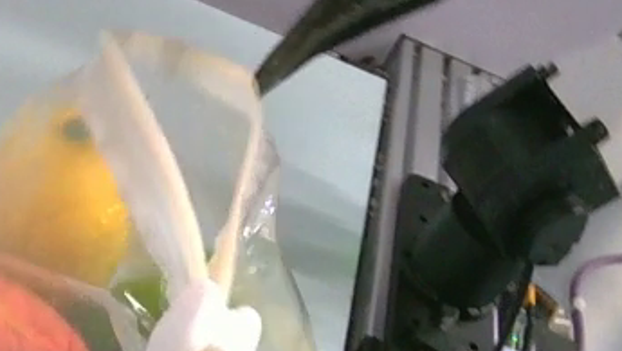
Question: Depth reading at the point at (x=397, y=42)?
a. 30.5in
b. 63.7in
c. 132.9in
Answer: a.

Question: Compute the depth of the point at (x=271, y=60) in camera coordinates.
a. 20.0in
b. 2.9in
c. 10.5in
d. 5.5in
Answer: c.

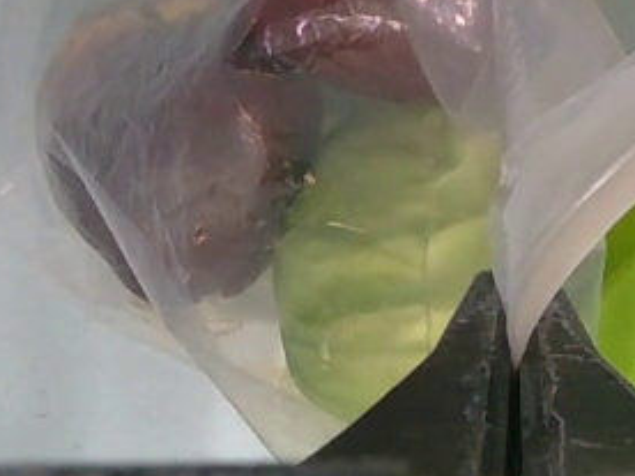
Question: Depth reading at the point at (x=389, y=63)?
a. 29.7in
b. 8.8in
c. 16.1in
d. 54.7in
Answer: b.

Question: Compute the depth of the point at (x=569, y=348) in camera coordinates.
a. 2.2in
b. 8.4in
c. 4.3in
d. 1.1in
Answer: c.

